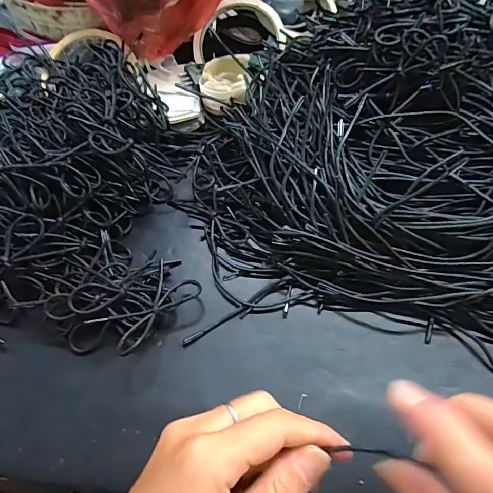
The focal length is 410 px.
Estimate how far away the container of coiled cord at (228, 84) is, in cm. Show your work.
Endpoints: (219, 57), (219, 114)
Actual size ≈ 5.3 cm
Apparent size = 114 − 57 = 57 px
Distance from the camera = focal length × actual size ÷ apparent size = 410 × 5.3 ÷ 57 = 38.1 cm
